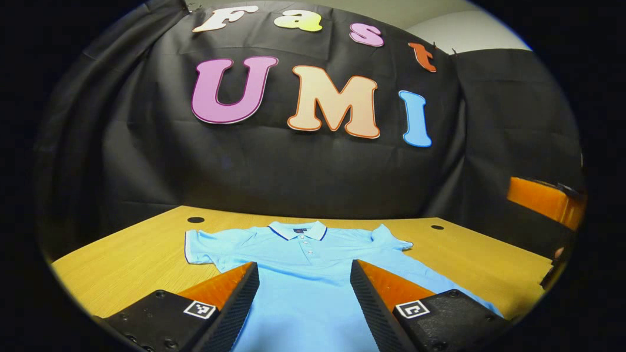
Estimate how far from the lens pixel (280, 237) is. ~435 millimetres.
How far is pixel (408, 120) from where the picture was taken? ~656 millimetres.
Pixel (381, 163) is further than pixel (196, 243) by how much? ~326 millimetres.
If I drew a straight line from pixel (196, 243) to pixel (280, 237), how long would it be? ~203 millimetres.
Nearer to camera: pixel (371, 260), or pixel (224, 56)? Pixel (371, 260).
How far would I have to move to get from pixel (224, 56) to pixel (371, 260) in a straight line? ~893 millimetres.
Quick one: depth of pixel (405, 267)? ~286 millimetres.
